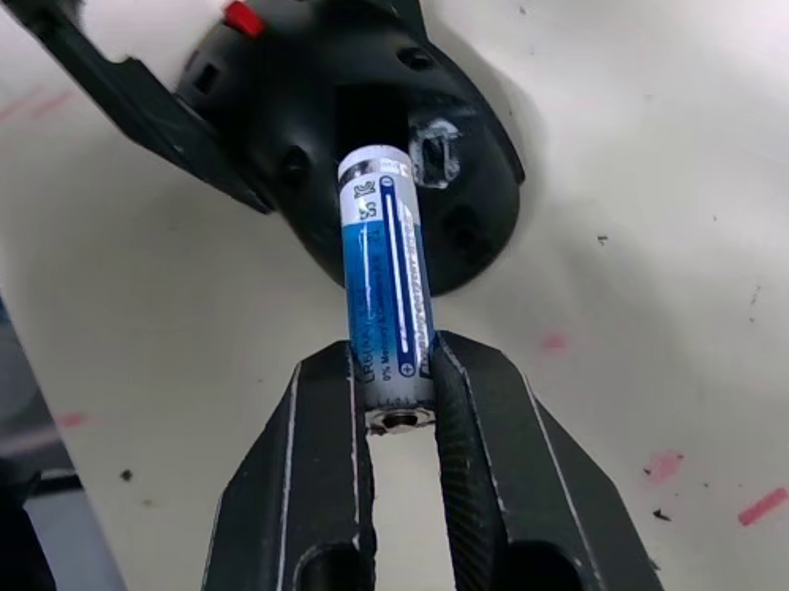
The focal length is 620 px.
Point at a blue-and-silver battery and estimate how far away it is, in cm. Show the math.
Location: (383, 242)
Edge pixels: (347, 292), (425, 283)
Size in the image = √((425 - 347)² + (292 - 283)²) = 79 px
Actual size ≈ 1.3 cm
Depth = focal length × actual size / size in the image = 620 × 1.3 / 79 = 10.2 cm
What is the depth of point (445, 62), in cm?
15.9
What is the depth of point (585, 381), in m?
0.149
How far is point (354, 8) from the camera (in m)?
0.168
